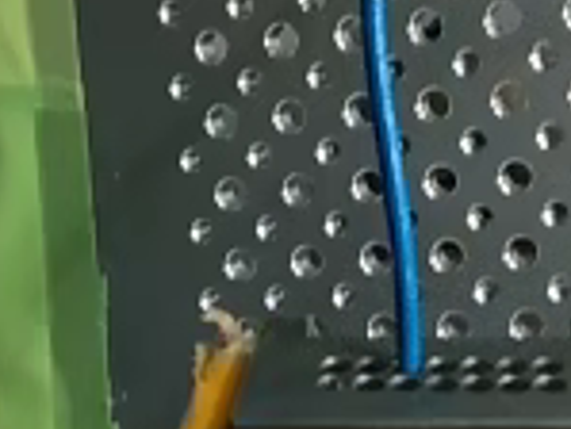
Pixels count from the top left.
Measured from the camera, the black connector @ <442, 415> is 0.110 m away.
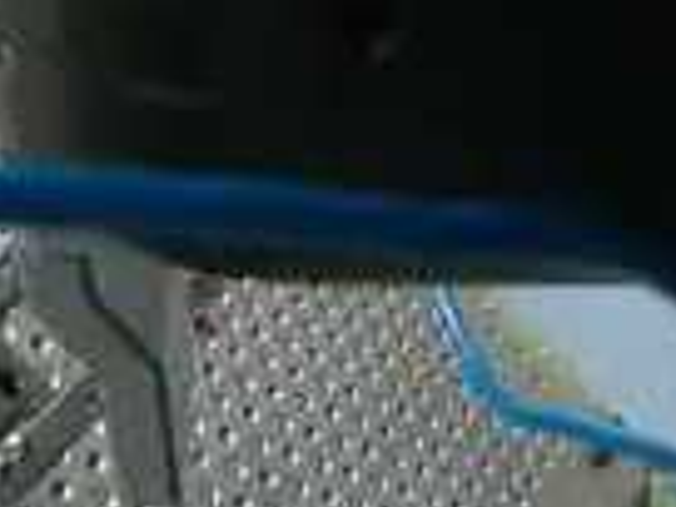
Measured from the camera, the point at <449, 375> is 0.637 m away.
